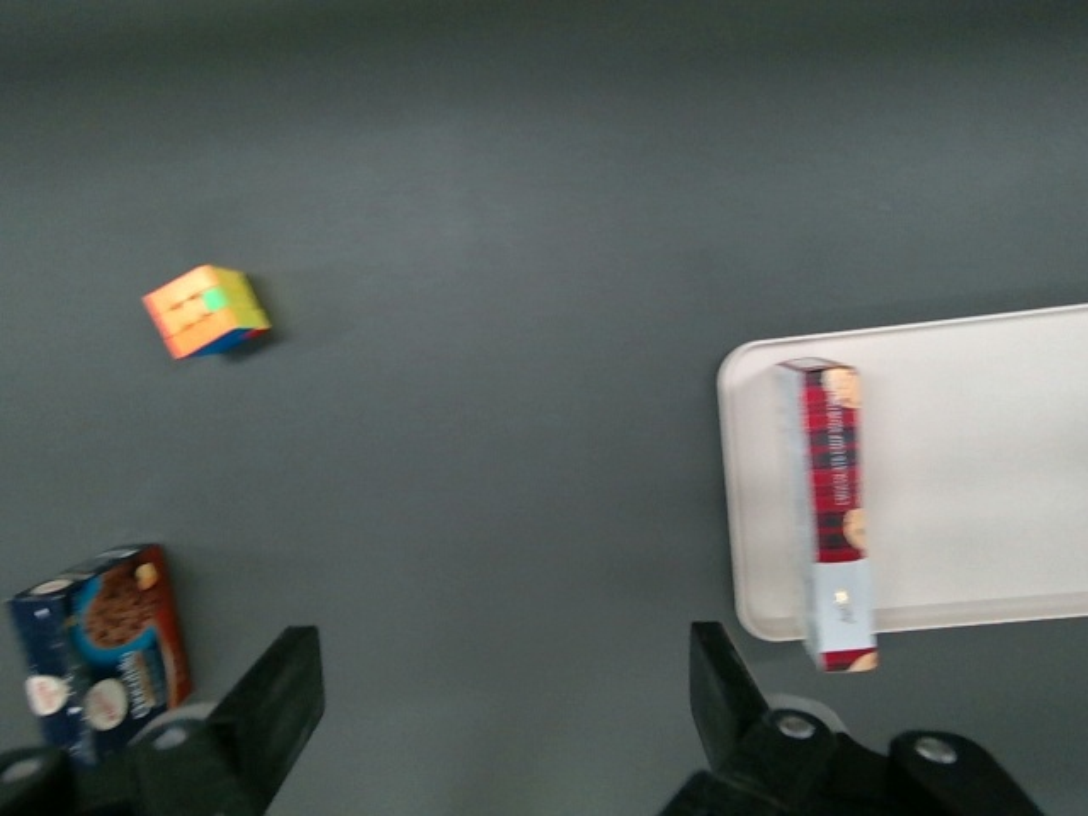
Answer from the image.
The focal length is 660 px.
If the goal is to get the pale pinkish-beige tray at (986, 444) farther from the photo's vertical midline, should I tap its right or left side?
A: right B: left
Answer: B
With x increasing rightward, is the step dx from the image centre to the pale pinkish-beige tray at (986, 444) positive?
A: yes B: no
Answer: A
